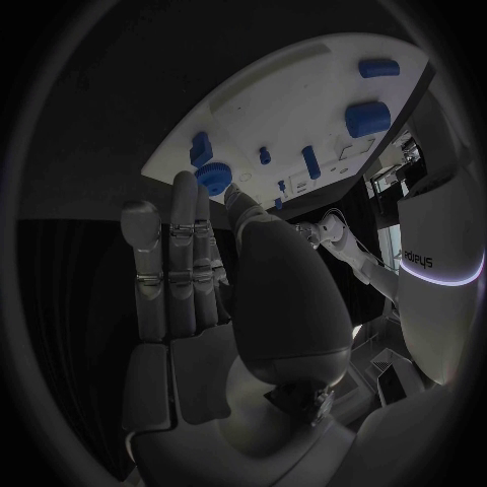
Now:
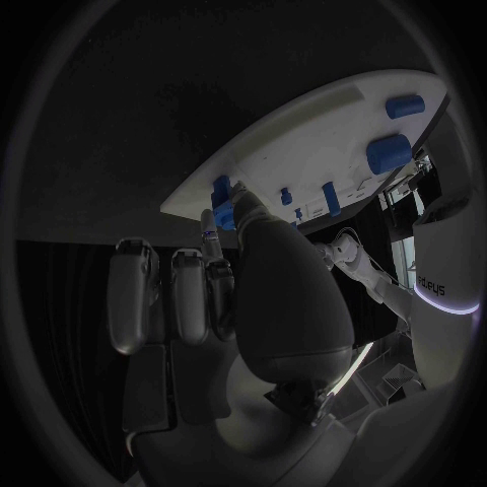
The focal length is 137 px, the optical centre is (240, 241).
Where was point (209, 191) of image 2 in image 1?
[188, 148]
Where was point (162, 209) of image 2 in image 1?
[143, 172]
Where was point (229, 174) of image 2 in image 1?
[207, 129]
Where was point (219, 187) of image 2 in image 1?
[197, 142]
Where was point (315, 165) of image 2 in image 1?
[291, 123]
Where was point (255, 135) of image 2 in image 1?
[230, 89]
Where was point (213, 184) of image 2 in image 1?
[192, 141]
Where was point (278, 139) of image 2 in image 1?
[250, 90]
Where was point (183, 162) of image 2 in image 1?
[163, 119]
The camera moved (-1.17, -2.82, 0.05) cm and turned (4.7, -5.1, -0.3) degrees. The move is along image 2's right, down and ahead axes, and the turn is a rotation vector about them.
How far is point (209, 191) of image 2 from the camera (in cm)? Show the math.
Same point in image 1: (188, 148)
Lens distortion: too large to triangulate
Estimated depth ≈ 15.3 cm
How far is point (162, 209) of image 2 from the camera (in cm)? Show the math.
Same point in image 1: (143, 172)
Lens distortion: too large to triangulate
Estimated depth ≈ 15.7 cm
